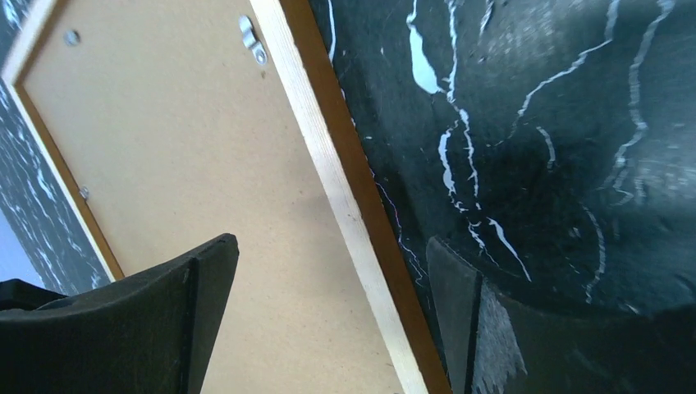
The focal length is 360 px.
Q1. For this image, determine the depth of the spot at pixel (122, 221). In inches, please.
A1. 13 in.

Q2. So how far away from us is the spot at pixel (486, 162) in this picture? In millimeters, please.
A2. 141 mm.

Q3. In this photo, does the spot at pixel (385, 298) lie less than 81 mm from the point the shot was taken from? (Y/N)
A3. N.

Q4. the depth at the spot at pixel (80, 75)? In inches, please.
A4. 11 in.

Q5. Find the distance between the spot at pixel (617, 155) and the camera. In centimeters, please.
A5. 12 cm.

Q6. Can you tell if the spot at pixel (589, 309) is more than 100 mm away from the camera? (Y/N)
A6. N.

